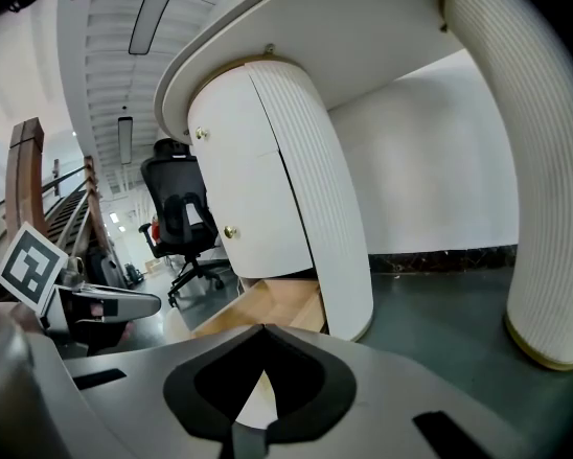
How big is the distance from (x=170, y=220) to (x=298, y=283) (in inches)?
36.58

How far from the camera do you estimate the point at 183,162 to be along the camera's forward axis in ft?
3.106

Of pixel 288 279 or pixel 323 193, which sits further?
pixel 288 279

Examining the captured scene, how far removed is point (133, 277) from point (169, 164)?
305.7cm

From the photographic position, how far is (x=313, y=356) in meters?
0.061

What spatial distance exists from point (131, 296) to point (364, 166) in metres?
0.699

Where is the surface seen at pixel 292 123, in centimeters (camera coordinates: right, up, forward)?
(1.3, 19.0, 26.1)

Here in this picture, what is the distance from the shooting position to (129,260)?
110.16 inches

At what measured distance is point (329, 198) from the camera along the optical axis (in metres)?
0.289

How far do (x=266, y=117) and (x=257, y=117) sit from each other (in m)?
0.015

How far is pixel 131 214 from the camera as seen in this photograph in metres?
3.044

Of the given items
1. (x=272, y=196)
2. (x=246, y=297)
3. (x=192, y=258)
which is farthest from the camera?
(x=192, y=258)

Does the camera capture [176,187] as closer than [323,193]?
No

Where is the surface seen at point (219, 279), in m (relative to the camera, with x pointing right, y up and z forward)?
(-0.474, -0.352, 1.011)

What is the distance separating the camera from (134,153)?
90.55 inches

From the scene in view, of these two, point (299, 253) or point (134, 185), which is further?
point (134, 185)

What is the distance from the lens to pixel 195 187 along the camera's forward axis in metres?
1.018

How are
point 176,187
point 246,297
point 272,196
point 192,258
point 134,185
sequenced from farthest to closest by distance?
1. point 134,185
2. point 192,258
3. point 176,187
4. point 246,297
5. point 272,196

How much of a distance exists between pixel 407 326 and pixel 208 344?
0.478m

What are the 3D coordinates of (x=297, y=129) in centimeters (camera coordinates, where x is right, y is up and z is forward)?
(2.2, 18.1, 26.4)

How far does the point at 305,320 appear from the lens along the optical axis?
26.7cm

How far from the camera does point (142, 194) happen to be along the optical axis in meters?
3.211

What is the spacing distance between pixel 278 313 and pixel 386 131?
28.46 inches
